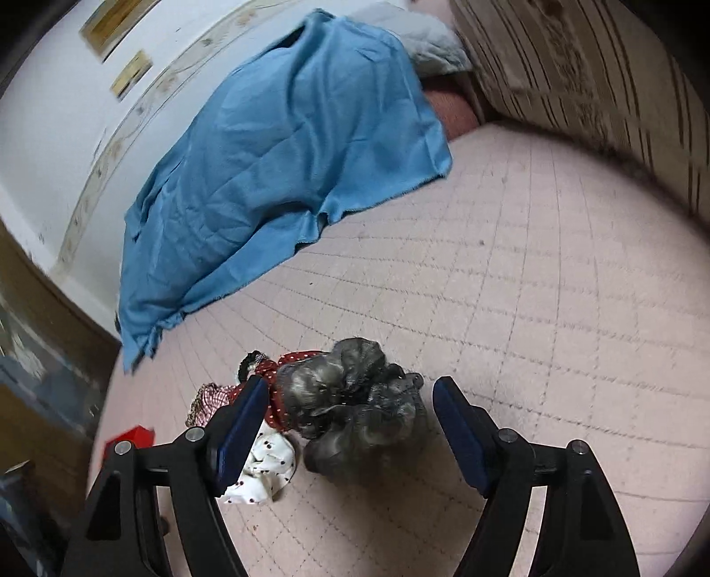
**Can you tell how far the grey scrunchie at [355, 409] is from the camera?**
approximately 156 mm

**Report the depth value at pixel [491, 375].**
approximately 165 mm

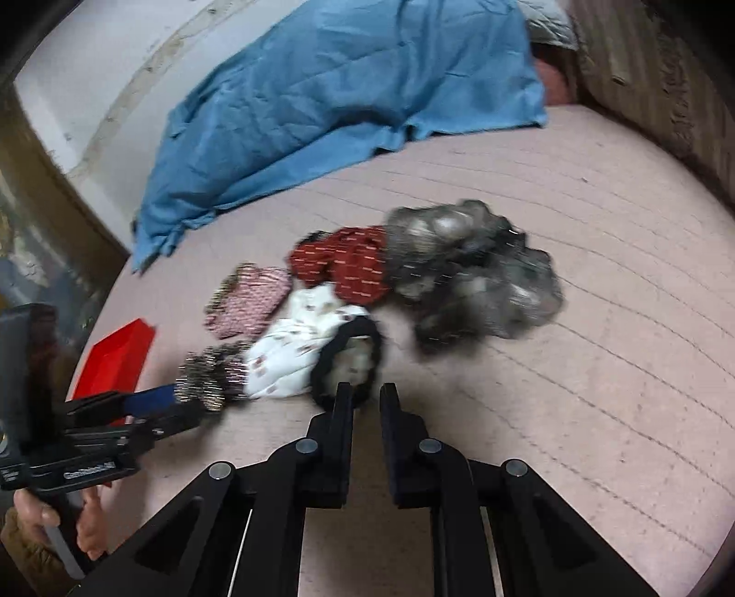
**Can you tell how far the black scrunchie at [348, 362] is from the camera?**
approximately 156 mm

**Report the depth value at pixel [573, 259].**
approximately 154 mm

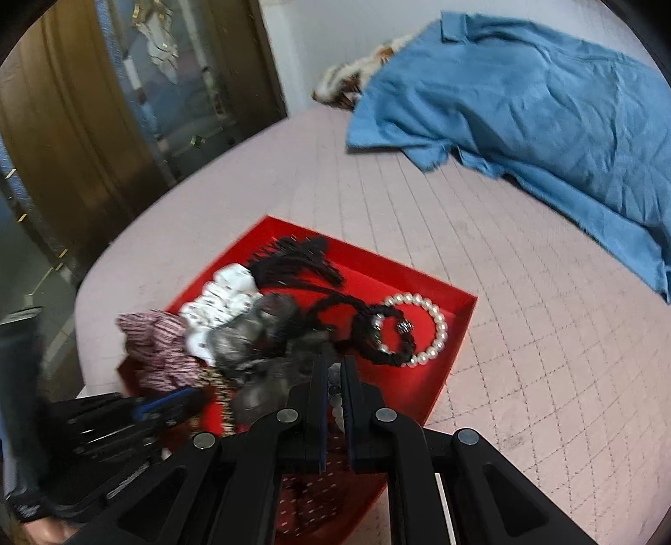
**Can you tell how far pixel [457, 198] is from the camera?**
approximately 343 mm

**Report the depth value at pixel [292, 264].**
approximately 238 mm

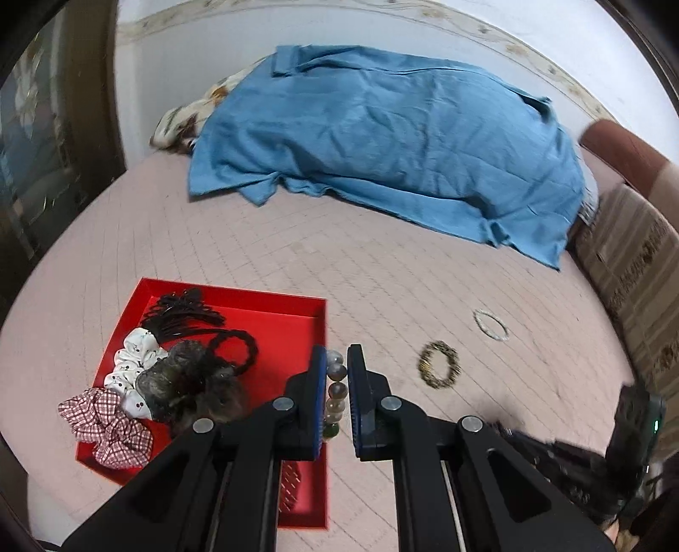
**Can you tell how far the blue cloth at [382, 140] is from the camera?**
approximately 456 mm

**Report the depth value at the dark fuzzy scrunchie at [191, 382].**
approximately 186 mm

